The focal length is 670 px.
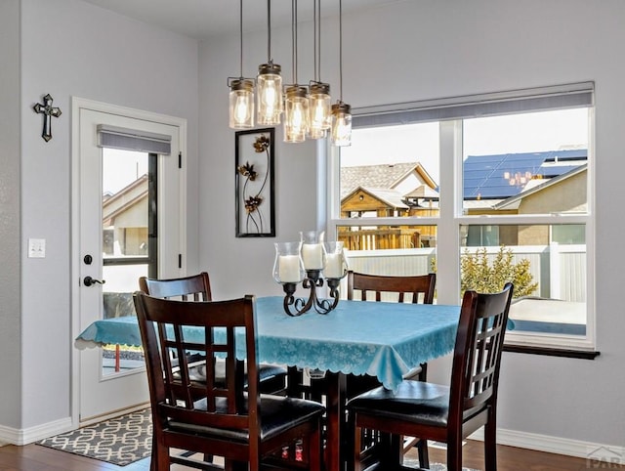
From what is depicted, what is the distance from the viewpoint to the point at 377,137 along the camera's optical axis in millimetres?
4363

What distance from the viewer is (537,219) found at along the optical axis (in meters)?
3.77

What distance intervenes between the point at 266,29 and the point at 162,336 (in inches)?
115

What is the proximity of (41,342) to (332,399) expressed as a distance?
2.24 meters

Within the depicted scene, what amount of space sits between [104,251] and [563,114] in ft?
9.60

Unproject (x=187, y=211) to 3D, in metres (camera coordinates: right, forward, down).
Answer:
(-0.93, 4.94, -0.18)

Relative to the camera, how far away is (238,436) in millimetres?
2236

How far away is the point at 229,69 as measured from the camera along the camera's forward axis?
4871mm

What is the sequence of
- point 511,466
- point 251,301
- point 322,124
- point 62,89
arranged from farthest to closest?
point 62,89, point 511,466, point 322,124, point 251,301

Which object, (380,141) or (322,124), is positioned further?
(380,141)

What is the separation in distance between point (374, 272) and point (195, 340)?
6.58 ft

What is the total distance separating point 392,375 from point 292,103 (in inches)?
50.6

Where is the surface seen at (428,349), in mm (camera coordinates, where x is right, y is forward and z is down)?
(416, 2398, 409)

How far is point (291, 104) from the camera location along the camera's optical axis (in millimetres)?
2838

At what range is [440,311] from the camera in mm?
2967

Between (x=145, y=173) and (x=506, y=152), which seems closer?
(x=506, y=152)

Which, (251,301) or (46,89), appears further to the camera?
(46,89)

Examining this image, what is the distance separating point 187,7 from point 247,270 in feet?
5.99

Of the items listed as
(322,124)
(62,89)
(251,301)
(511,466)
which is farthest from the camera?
(62,89)

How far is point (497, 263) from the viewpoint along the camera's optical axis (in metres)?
3.92

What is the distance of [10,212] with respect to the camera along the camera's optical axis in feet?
12.7

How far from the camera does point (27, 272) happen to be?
3.85 meters

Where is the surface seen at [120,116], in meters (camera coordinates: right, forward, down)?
(-1.27, 4.43, -0.79)
